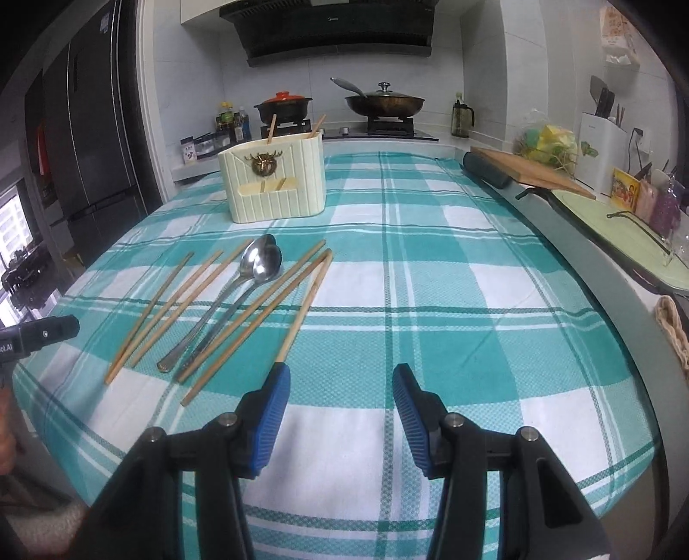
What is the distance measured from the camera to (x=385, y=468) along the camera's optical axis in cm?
12.6

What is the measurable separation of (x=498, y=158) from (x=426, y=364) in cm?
51.1

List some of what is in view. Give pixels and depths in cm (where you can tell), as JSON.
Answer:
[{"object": "wok", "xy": [383, 104], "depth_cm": 74.3}, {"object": "white knife block", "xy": [601, 142]}, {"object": "chopsticks", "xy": [172, 302], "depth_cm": 25.4}, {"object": "dark fridge", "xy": [91, 129]}, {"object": "wooden cutting board", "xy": [530, 172], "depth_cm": 35.9}, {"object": "red-lidded pot", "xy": [282, 106], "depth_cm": 80.9}]

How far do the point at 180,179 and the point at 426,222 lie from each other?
2.988 feet

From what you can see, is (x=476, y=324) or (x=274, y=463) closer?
(x=274, y=463)

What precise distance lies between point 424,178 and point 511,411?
0.533 m

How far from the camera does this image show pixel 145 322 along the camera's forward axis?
0.231 metres

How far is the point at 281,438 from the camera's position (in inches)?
5.67

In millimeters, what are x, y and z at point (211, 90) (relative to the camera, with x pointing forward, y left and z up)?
(873, 625, 1005)

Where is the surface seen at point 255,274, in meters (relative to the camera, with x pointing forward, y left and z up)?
(0.272, 0.091, 0.025)

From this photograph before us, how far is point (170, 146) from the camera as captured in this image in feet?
2.395

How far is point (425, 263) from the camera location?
27.8cm

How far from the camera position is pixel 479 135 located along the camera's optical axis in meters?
0.861

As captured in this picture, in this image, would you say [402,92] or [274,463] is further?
[402,92]

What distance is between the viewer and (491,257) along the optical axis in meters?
0.282

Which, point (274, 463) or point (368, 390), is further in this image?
point (368, 390)

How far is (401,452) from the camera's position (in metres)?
0.132

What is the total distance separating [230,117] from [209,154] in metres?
0.330
